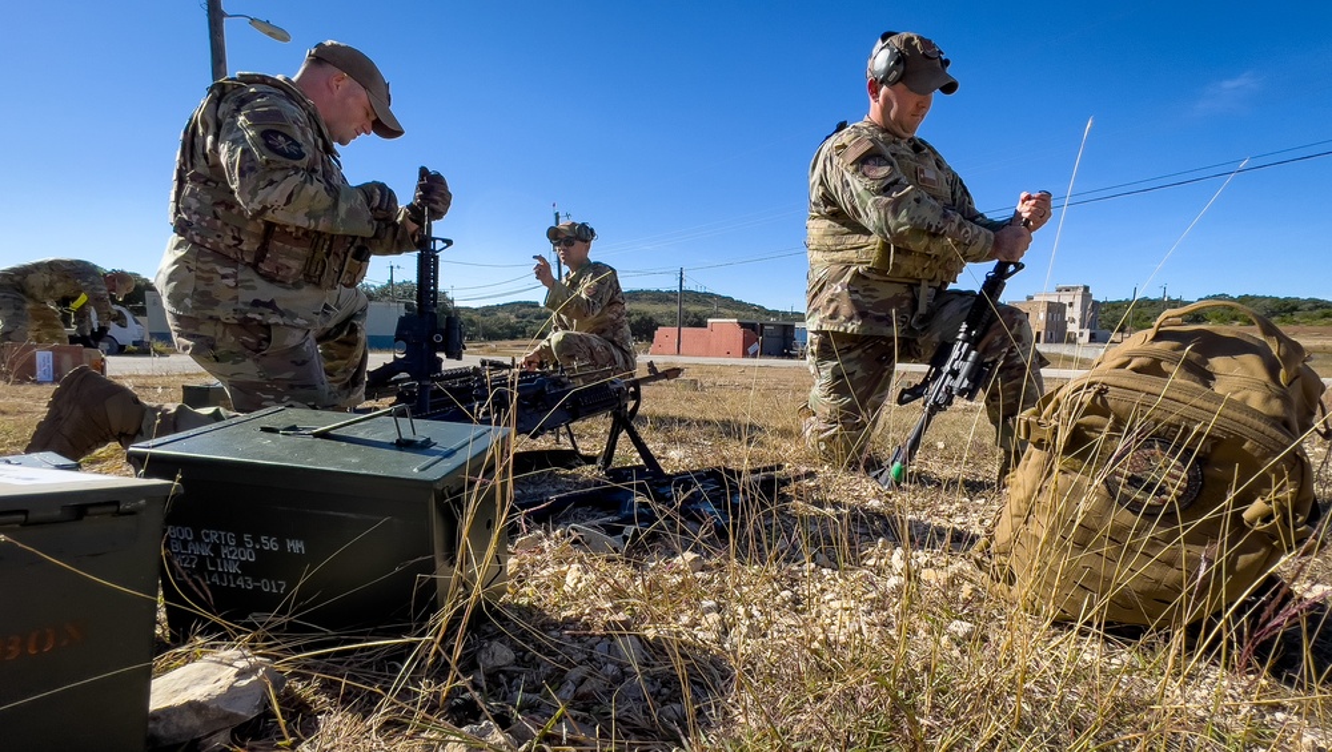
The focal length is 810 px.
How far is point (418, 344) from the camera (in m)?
1.956
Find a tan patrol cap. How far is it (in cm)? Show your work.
Pixel: (362, 77)
Endpoints: (328, 40), (401, 135)
Span in the image = sqrt((401 - 328)^2 + (135 - 40)^2) = 120 px
Actual span: about 24.8 cm
Distance = focal length * actual span / span in the image = 810 * 24.8 / 120 = 167.4 cm
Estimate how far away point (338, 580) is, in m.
0.952
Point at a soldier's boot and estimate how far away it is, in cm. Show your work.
Pixel: (88, 415)
Endpoints: (32, 433), (153, 407)
Span in the image = sqrt((153 - 32)^2 + (433 - 407)^2) = 124 px
Actual span: about 21.9 cm
Distance = focal length * actual span / span in the image = 810 * 21.9 / 124 = 143.1 cm
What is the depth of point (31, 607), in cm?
72.6
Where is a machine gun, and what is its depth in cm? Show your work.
Pixel: (540, 403)
Endpoints: (404, 390), (636, 411)
Span in the image = sqrt((636 - 404)^2 + (411 - 390)^2) = 233 px
Actual span: about 54.5 cm
Distance = focal length * actual span / span in the image = 810 * 54.5 / 233 = 189.5 cm
